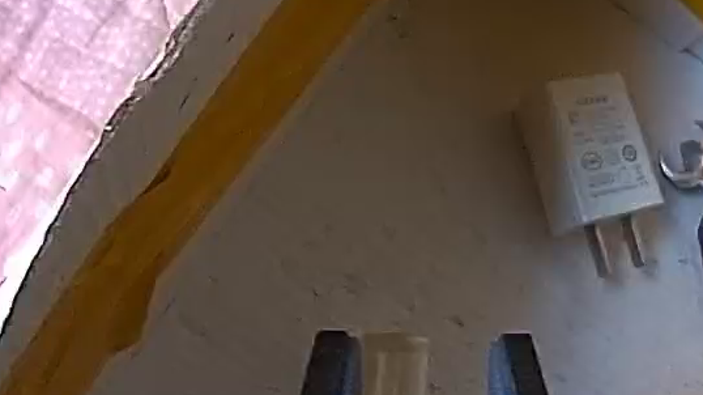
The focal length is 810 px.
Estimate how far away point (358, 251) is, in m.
0.215
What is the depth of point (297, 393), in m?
0.199
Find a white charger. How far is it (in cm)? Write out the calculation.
Location: (591, 158)
Opposite edges: (540, 190), (649, 158)
Size in the image = sqrt((649 - 540)^2 + (190 - 158)^2) = 114 px
Real size ≈ 3.3 cm
Distance from the camera = focal length * real size / size in the image = 810 * 3.3 / 114 = 23.4 cm
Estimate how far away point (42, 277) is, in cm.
8.8
